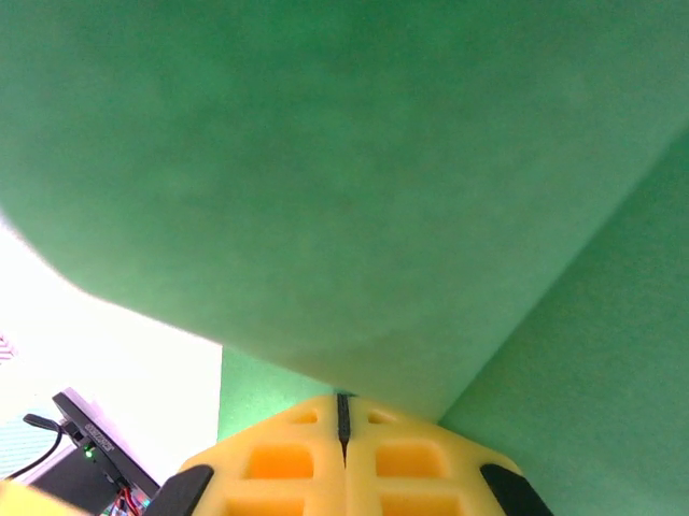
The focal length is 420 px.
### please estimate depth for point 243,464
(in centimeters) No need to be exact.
It's roughly 6 centimeters from the lens.

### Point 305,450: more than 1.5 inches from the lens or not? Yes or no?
Yes

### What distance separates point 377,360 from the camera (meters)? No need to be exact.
The depth is 0.08 meters.

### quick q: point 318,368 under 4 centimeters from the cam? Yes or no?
No

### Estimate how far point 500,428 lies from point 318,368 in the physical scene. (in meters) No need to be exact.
Around 0.04 meters, point to point.

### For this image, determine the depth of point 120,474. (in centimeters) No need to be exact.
About 38 centimeters from the camera.

